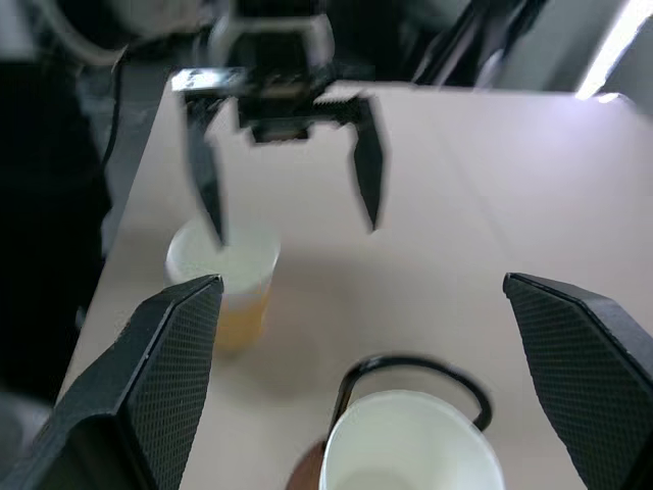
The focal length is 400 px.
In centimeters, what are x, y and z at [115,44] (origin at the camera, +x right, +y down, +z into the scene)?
(-14.1, -13.9, 27.5)

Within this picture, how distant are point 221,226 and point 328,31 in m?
0.118

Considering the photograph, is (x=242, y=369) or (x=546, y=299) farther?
(x=242, y=369)

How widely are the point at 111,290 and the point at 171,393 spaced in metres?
0.307

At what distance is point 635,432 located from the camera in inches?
2.48

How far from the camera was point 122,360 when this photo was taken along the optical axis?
2.45 inches

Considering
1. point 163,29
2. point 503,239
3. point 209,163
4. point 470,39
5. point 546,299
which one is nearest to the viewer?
point 546,299

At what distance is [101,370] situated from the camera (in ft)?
0.201

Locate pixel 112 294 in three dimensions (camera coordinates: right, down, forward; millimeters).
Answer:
(-174, 41, 335)

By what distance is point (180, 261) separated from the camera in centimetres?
27.2

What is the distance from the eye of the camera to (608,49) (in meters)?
1.015

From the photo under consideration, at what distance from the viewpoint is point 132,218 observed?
394 mm

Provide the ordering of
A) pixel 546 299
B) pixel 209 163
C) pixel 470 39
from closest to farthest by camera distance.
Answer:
pixel 546 299
pixel 209 163
pixel 470 39

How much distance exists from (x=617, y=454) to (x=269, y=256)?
22.2cm

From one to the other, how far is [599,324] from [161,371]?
7.5 cm

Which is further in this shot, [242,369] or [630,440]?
[242,369]

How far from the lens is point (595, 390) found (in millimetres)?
68

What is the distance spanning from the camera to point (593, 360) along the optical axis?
6.9 centimetres

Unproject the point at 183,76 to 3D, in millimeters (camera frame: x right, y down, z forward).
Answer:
(-68, -84, 198)

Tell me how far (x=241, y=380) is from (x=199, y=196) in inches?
6.40

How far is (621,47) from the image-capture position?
3.265ft

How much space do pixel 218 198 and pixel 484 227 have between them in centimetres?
34.3

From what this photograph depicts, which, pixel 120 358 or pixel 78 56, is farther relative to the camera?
pixel 78 56
